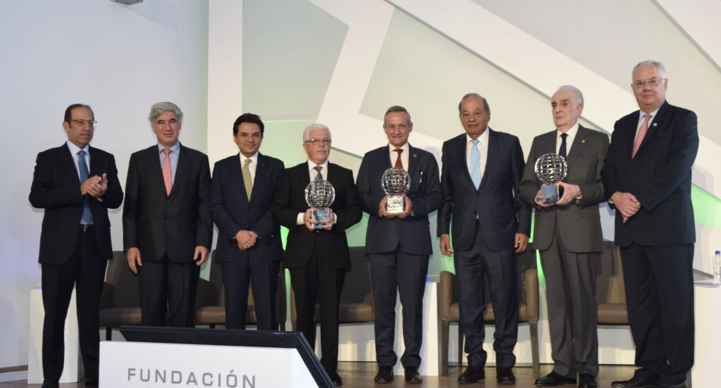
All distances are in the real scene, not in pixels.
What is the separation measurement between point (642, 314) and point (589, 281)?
340mm

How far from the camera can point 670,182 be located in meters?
4.02

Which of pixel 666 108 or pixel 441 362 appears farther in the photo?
pixel 441 362

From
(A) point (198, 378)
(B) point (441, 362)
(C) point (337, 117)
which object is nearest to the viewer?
(A) point (198, 378)

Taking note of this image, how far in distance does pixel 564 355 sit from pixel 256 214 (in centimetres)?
205

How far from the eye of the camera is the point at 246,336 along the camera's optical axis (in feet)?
8.18

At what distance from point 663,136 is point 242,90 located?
3.78m

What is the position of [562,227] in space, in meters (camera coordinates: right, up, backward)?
(1.18, -0.20, -4.43)

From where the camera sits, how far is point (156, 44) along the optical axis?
6643mm

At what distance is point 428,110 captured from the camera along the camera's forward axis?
6134 millimetres

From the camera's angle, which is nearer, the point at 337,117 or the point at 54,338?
the point at 54,338

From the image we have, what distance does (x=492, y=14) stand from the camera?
584 centimetres

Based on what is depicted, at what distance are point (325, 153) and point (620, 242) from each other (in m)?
1.86

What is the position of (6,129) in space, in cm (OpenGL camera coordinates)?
(-248, 45, -547)

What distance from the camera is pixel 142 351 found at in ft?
8.59

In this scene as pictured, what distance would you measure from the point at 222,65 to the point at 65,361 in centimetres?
283

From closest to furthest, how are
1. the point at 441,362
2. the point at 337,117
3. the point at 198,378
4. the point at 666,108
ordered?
the point at 198,378
the point at 666,108
the point at 441,362
the point at 337,117

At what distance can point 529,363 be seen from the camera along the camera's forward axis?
18.8 ft

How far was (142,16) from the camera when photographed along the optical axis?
257 inches

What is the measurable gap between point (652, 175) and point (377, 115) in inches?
104

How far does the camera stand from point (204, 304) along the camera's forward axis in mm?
5976

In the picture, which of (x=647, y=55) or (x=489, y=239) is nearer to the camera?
(x=489, y=239)

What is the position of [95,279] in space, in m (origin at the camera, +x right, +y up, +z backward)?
(-1.66, -0.54, -4.87)
